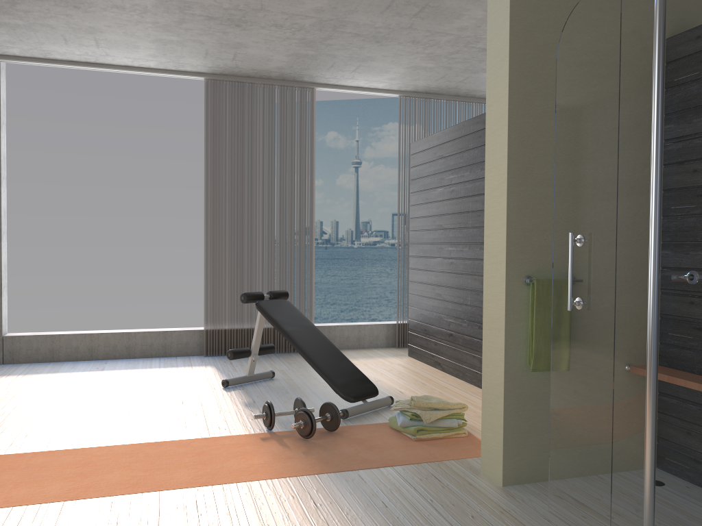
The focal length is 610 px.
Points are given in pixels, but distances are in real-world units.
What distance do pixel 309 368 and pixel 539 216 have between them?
3.17 metres

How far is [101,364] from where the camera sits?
5.57 m

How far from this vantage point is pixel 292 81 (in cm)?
613

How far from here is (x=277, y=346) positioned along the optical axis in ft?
20.5

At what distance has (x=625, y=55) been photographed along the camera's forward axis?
2.10 meters

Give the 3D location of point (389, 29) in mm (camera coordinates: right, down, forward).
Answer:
(296, -1786, 4652)

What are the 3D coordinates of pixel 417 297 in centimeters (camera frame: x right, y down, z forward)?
(64, 34, 592)

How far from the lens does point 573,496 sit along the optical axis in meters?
2.36

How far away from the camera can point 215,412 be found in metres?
4.01

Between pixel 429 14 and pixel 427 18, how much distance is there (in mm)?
93

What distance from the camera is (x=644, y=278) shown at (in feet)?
6.62

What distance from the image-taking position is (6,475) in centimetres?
288

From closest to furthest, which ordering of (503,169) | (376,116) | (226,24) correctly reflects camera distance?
1. (503,169)
2. (226,24)
3. (376,116)

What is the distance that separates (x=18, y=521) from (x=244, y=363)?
10.8 feet

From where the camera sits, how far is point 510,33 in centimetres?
275

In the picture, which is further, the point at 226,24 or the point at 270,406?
the point at 226,24

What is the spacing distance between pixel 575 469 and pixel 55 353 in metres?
4.91

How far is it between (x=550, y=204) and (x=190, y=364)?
387 centimetres

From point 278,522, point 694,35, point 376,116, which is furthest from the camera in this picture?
point 376,116

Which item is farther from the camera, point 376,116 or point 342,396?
point 376,116

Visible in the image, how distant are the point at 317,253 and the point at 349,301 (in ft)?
11.4

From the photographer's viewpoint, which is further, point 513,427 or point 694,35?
point 513,427

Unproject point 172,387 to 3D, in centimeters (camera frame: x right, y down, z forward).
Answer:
(-138, 96, 469)
